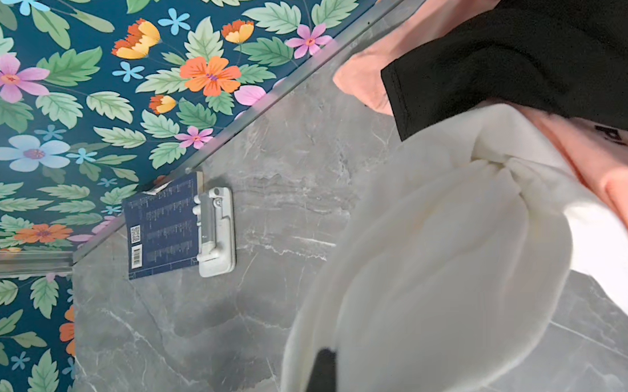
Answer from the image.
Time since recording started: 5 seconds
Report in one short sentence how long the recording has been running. The recording has been running for 5 seconds.
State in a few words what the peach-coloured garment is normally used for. Wearing as clothing
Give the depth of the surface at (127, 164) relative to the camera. approx. 63.9 centimetres
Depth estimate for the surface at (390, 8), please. approx. 44.6 centimetres
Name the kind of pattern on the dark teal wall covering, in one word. Floral
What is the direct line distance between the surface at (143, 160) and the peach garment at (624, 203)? approx. 62.9 centimetres
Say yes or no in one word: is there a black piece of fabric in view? Yes
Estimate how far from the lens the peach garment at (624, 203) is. approx. 20.6 centimetres
